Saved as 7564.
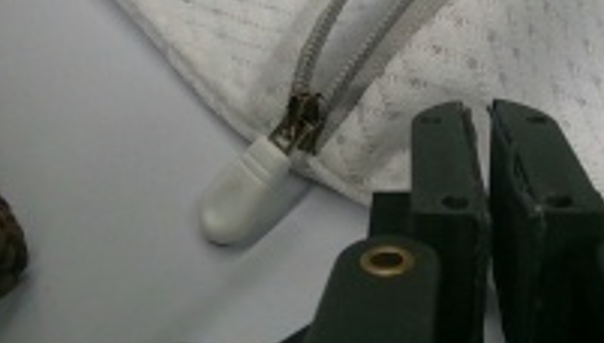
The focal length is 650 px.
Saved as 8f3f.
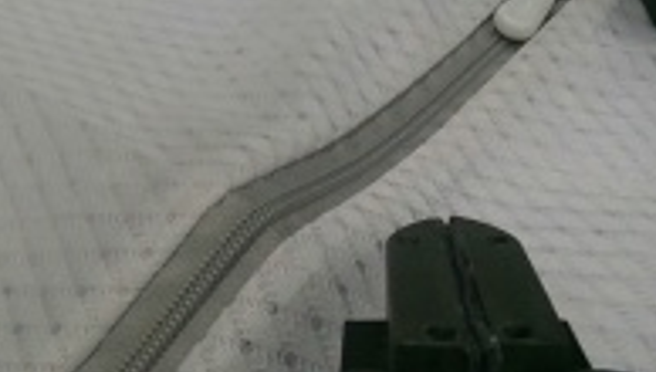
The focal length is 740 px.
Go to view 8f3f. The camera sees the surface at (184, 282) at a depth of 123 millimeters.
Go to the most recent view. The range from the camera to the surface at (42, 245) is 133 millimeters.
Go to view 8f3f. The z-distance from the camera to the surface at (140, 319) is 120 millimeters.
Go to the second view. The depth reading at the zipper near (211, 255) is 127 millimeters.
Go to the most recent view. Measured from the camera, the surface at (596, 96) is 162 millimeters away.
